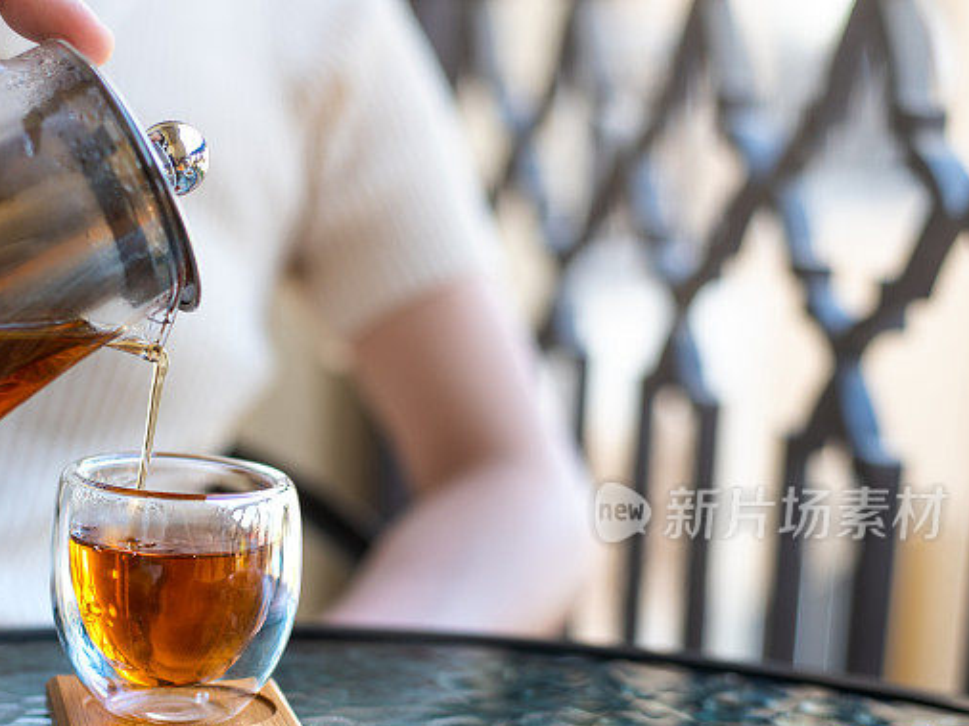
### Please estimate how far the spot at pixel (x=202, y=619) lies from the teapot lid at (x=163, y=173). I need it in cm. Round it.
About 15 centimeters apart.

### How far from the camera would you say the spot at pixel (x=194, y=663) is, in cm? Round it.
That's 74 centimeters.

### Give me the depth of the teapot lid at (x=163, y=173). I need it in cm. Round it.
That's 66 centimeters.

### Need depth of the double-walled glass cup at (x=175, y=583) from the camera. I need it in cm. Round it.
73 centimeters.

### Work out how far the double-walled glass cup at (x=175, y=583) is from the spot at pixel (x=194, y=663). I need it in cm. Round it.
Close to 3 centimeters.

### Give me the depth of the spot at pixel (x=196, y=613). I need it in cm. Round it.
Estimated at 73 centimeters.

